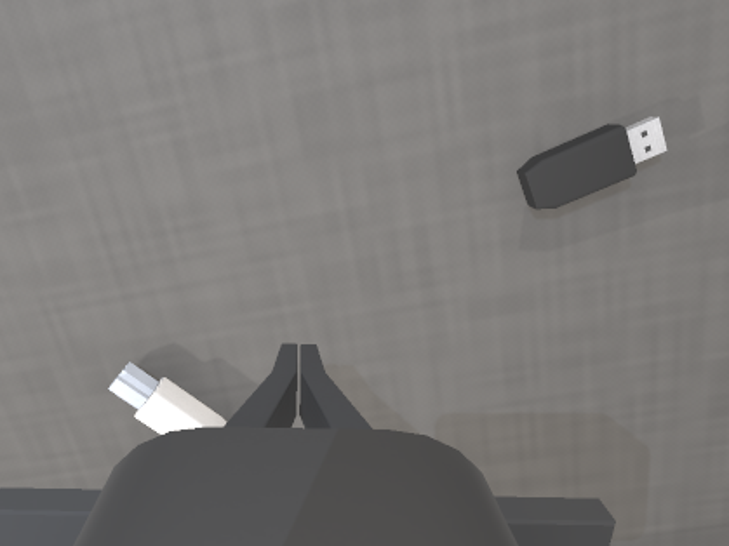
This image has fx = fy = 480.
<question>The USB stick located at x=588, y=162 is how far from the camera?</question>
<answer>Looks like 0.172 m.</answer>
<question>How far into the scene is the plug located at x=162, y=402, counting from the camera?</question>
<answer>Close to 0.183 m.</answer>
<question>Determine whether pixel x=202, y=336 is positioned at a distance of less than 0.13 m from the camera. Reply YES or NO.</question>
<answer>NO</answer>
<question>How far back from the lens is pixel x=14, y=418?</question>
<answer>About 0.194 m.</answer>
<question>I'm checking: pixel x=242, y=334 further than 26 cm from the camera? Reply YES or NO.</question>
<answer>NO</answer>
